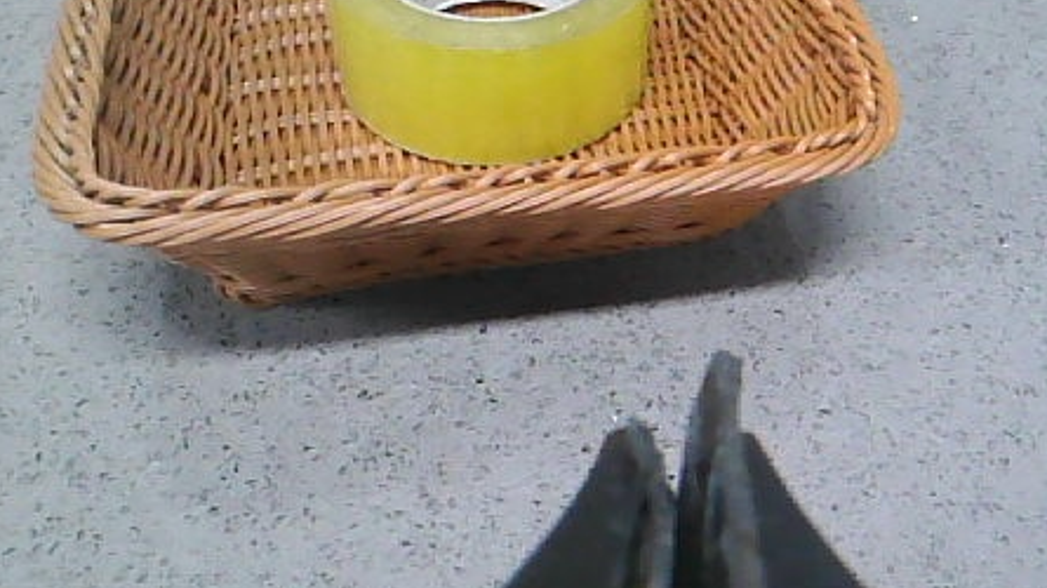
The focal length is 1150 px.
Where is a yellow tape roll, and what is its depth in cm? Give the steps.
Position in the image: (459, 90)
Endpoints: (328, 14), (648, 14)
Size in pixels = 648 - 328 = 320 px
Physical size ~ 10.2 cm
Distance = focal length * physical size / size in pixels = 1150 * 10.2 / 320 = 36.7 cm
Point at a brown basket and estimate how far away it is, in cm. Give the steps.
Position in the image: (203, 139)
Endpoints: (62, 21), (864, 21)
Size in pixels = 864 - 62 = 802 px
Physical size ~ 24.3 cm
Distance = focal length * physical size / size in pixels = 1150 * 24.3 / 802 = 34.8 cm
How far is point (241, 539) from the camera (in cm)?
30.5
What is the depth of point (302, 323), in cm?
35.6
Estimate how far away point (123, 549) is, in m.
0.30
